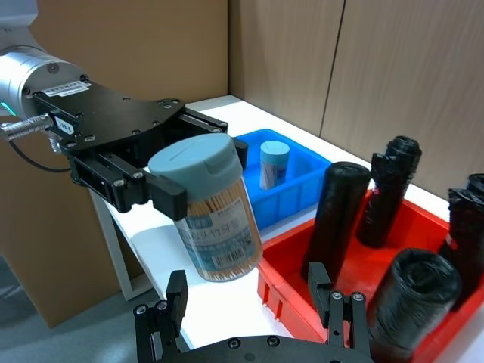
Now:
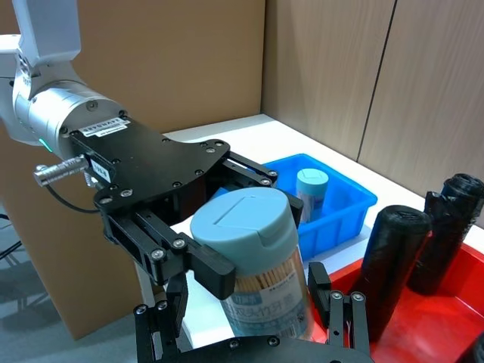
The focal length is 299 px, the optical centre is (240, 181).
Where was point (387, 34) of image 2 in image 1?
[342, 14]
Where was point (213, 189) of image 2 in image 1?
[171, 141]
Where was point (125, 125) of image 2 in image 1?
[87, 87]
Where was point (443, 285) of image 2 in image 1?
[390, 238]
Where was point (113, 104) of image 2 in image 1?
[74, 68]
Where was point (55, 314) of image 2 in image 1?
[28, 304]
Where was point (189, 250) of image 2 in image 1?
[146, 180]
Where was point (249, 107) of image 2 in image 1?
[217, 88]
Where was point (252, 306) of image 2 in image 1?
[205, 229]
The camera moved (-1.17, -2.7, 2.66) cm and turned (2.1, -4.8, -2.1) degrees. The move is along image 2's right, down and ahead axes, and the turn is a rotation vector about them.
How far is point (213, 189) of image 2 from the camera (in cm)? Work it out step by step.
In image 1: (171, 141)
Lens distortion: small
Without the rotation = (171, 141) rotated by (-2.1, 4.8, 2.1) degrees = (198, 151)
Shift in y = 151 − 189 = -38 px
Pixels from centre = 151 − 181 = -30 px
Depth = (focal length × move down − pixels from centre × move ahead) ÷ shift = (299 × (-2.7) − (-30) × 2.66) ÷ (-38) = (-807.3 − (-79.8)) ÷ (-38) = -727.5 ÷ (-38) = 19.1 cm
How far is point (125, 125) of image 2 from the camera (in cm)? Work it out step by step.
In image 1: (87, 87)
Lens distortion: small
Without the rotation = (87, 87) rotated by (-2.1, 4.8, 2.1) degrees = (122, 97)
Shift in y = 97 − 125 = -28 px
Pixels from centre = 97 − 181 = -84 px
Depth = (focal length × move down − pixels from centre × move ahead) ÷ shift = (299 × (-2.7) − (-84) × 2.66) ÷ (-28) = (-807.3 − (-223.44)) ÷ (-28) = -583.86 ÷ (-28) = 20.9 cm
